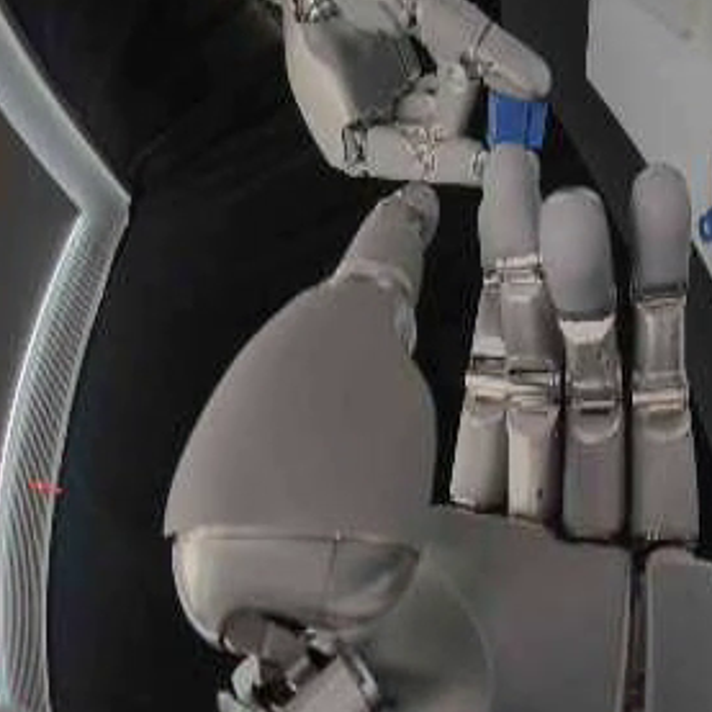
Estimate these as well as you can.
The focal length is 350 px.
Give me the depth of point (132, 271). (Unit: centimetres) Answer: 137.7
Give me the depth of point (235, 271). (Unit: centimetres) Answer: 101.0
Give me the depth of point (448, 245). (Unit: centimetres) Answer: 69.5
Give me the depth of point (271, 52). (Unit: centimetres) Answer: 113.2
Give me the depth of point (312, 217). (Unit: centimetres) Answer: 93.7
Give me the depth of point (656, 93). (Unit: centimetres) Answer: 15.7
